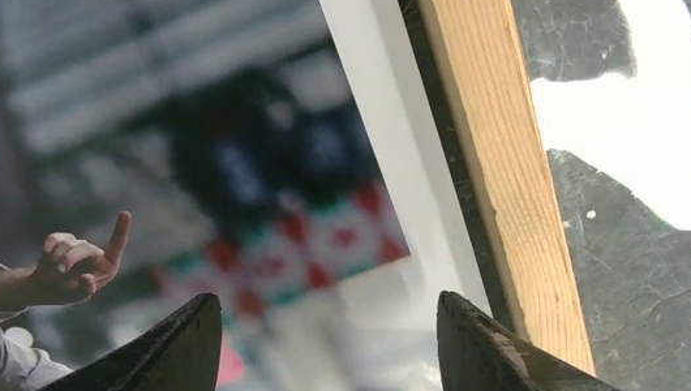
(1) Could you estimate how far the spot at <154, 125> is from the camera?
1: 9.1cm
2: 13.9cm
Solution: 2
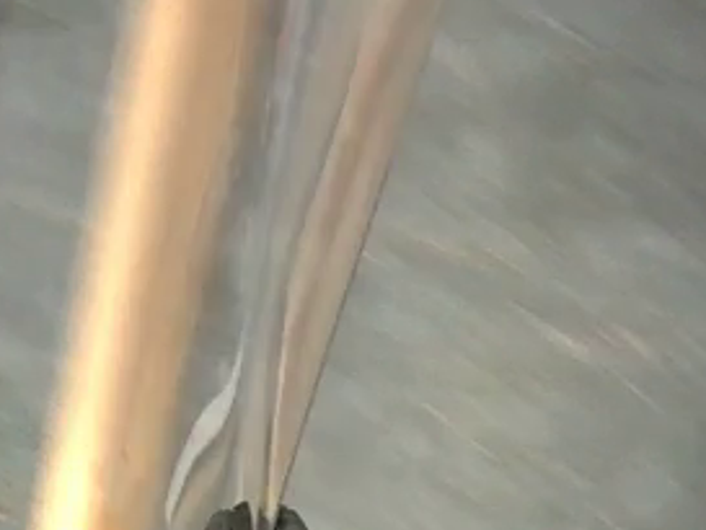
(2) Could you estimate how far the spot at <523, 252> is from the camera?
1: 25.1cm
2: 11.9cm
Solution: 1
